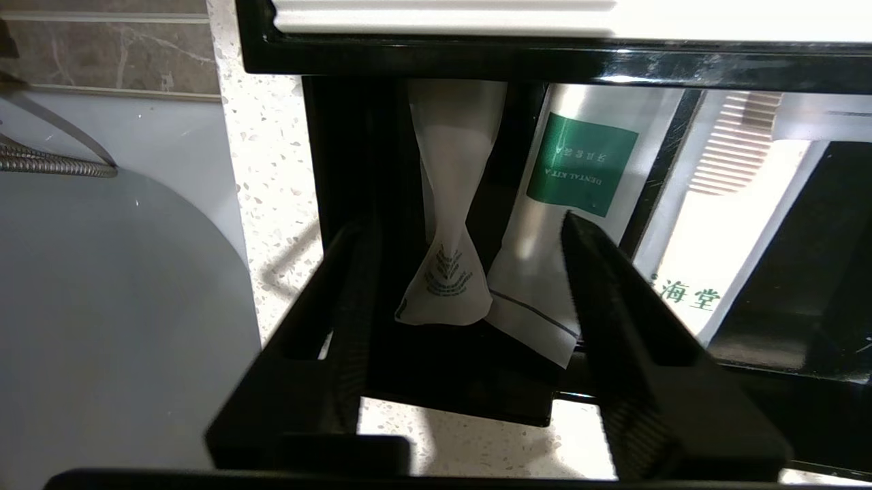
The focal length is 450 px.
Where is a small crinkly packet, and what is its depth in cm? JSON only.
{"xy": [447, 225], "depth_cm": 15.6}
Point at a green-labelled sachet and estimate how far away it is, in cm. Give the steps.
Location: (579, 169)
Edges: (537, 153), (621, 175)
Size in the image = sqrt((621 - 537)^2 + (175 - 153)^2) = 87 px
True size: about 2.7 cm
Distance from the camera = focal length * true size / size in the image = 450 * 2.7 / 87 = 14.0 cm
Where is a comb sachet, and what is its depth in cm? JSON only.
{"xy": [722, 197], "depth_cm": 14.5}
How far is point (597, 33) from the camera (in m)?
0.095
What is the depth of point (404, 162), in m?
0.166
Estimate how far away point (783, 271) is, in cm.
15.2
